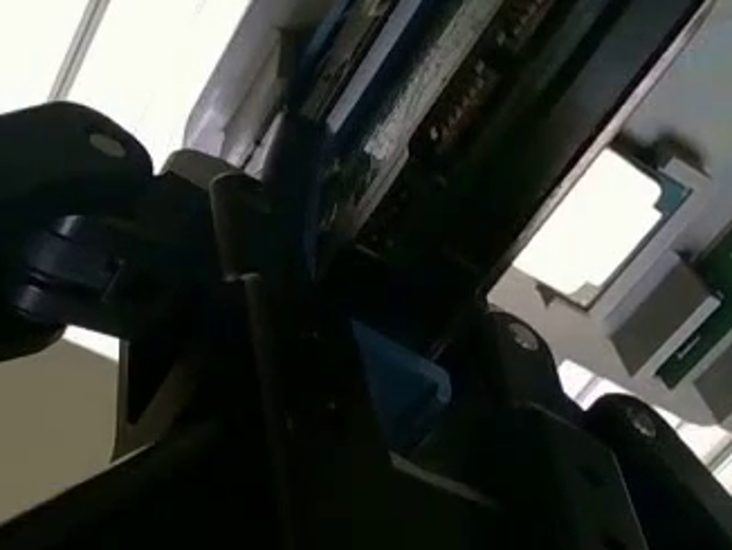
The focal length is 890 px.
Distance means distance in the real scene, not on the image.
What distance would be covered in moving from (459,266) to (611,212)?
14.6cm

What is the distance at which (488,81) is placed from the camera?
0.114 meters

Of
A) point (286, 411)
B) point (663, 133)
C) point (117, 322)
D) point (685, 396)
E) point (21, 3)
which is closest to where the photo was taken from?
point (286, 411)

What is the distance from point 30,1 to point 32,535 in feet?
0.654

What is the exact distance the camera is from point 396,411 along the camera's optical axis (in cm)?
11.7

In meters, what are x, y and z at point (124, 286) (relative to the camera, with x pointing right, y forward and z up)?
(-0.029, 0.105, -0.001)

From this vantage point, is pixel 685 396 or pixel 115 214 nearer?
pixel 115 214

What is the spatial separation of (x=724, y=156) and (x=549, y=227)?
0.180 feet

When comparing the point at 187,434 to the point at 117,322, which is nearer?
the point at 187,434

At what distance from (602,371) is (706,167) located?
0.245 feet

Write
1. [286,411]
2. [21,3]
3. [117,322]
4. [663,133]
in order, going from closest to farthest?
[286,411] → [117,322] → [21,3] → [663,133]

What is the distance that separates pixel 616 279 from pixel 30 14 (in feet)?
0.606

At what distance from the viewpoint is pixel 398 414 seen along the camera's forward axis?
11.7cm

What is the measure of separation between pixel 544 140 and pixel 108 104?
169 mm

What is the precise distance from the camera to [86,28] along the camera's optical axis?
0.773 ft

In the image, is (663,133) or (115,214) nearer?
(115,214)

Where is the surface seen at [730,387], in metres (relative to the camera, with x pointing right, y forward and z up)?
(0.114, 0.286, -0.035)

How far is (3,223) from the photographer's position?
8.7cm

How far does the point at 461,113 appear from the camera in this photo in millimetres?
116

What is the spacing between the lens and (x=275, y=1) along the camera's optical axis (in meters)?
0.231

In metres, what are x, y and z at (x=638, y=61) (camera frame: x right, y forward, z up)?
(0.032, 0.106, 0.025)

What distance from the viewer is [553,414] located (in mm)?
106

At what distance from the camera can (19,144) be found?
9.7 cm
